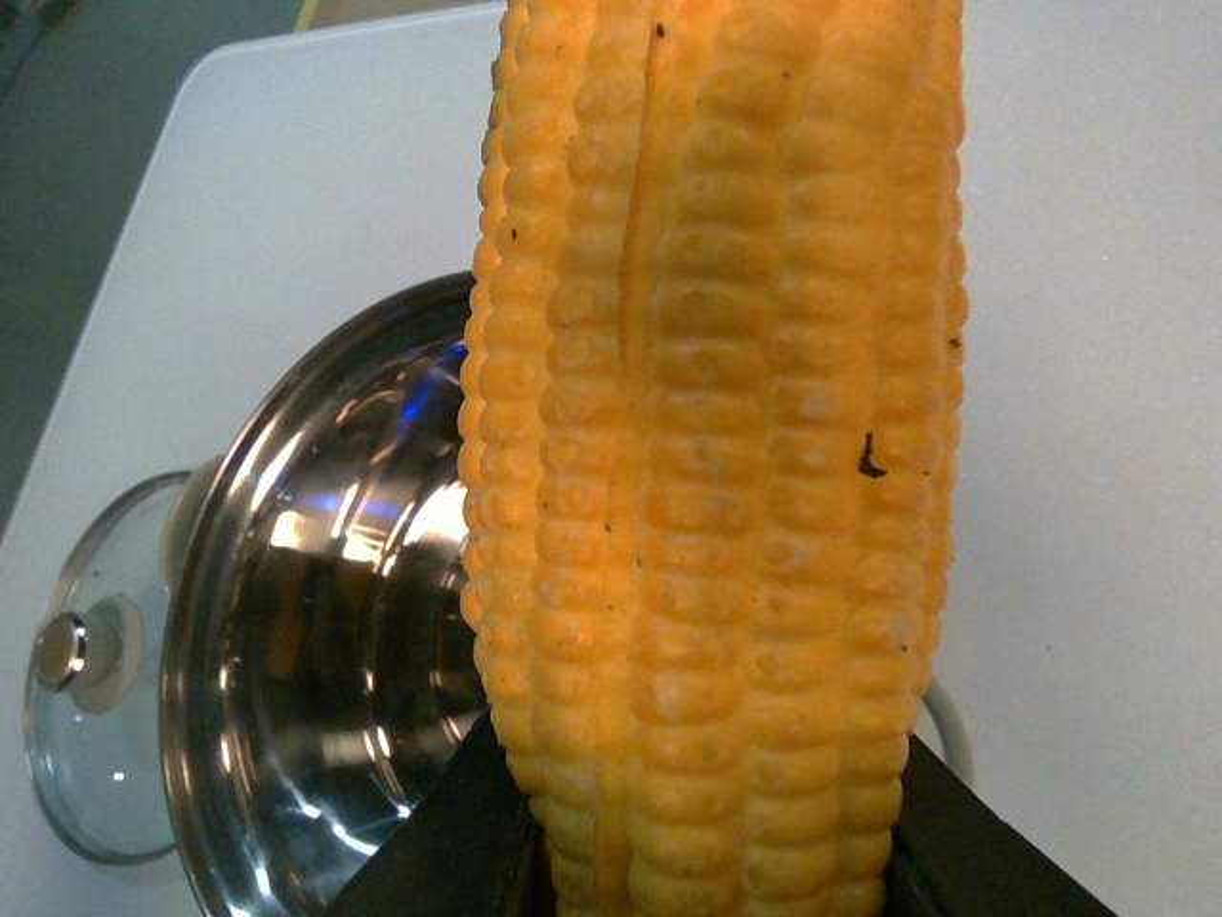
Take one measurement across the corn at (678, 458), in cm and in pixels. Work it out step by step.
Real size ≈ 4.4 cm
Endpoints: (461, 458), (951, 458)
Apparent size = 951 - 461 = 490 px
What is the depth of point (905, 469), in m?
0.064
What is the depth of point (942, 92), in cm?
6.5
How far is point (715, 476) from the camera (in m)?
0.062
